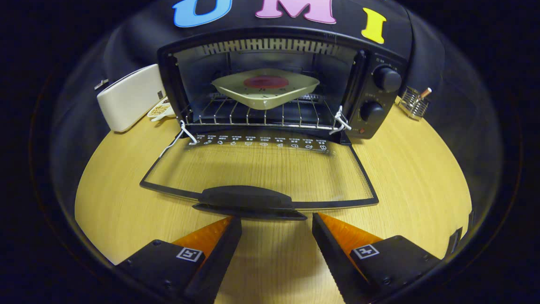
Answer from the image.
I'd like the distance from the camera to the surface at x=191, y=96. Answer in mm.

210

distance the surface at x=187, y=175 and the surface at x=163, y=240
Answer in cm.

11.4

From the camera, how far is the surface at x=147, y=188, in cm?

16.5

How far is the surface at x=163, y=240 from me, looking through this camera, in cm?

12.3

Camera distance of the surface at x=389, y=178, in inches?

7.3

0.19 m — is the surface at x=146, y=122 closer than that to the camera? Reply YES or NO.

NO

